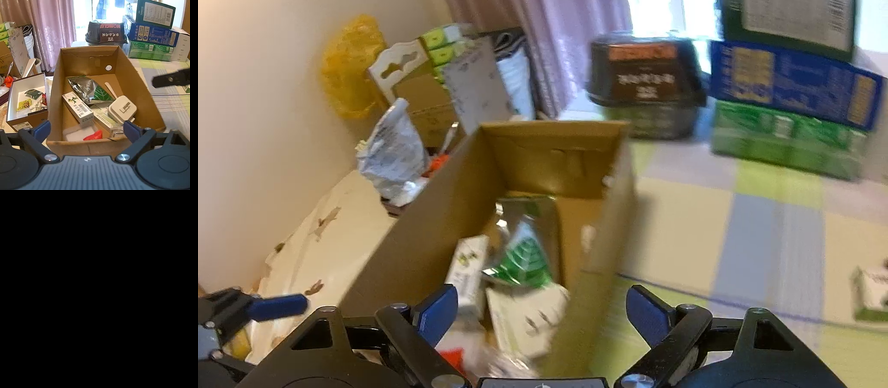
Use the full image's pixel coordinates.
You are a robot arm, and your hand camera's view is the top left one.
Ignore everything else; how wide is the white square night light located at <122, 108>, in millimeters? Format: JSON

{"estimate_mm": 65}

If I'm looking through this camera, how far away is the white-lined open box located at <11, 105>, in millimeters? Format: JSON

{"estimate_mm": 643}

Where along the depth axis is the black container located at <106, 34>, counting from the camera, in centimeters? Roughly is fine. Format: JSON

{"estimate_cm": 51}

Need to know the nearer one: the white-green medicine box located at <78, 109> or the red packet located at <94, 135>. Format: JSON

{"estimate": "red packet"}

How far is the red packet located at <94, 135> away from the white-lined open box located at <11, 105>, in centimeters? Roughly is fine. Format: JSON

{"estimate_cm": 60}

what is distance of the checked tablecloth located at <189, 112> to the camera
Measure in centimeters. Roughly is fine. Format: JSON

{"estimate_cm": 35}

